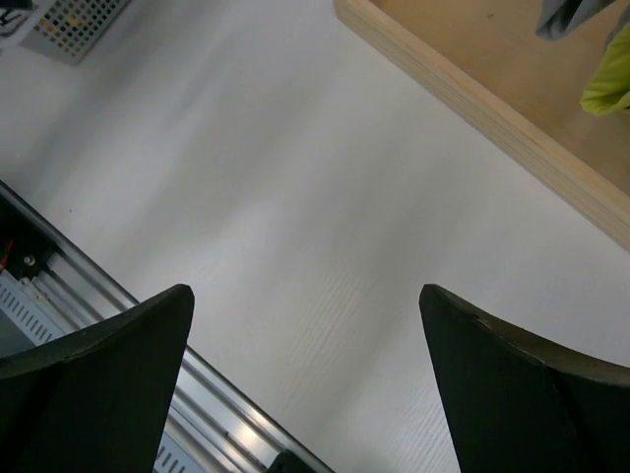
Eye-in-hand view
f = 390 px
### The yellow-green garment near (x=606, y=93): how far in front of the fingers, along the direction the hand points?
The yellow-green garment near (x=606, y=93) is 165 mm ahead.

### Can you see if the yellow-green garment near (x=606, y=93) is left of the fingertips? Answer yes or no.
no

